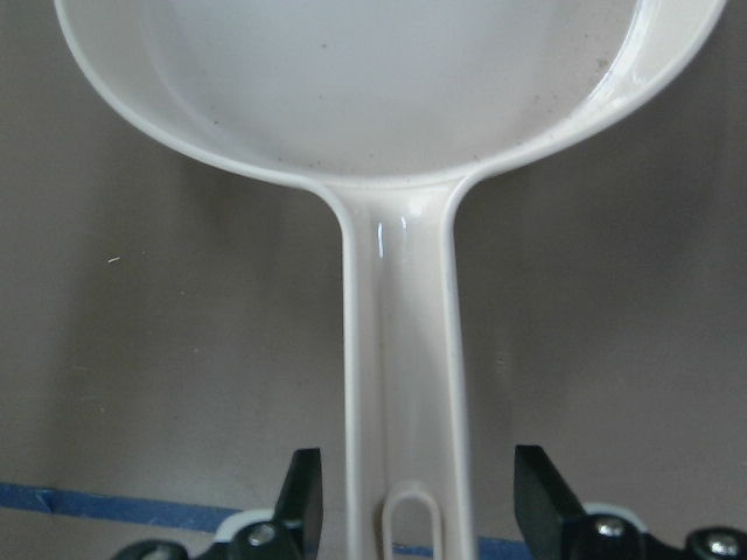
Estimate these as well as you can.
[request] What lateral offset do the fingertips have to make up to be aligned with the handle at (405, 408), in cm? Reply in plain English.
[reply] The lateral move that lines the hand up with the handle at (405, 408) is 0.4 cm to the left.
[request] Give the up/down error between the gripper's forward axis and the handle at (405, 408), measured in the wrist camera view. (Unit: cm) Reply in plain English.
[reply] The gripper-frame vertical offset from the gripper line to the handle at (405, 408) comes out to 2.9 cm up.
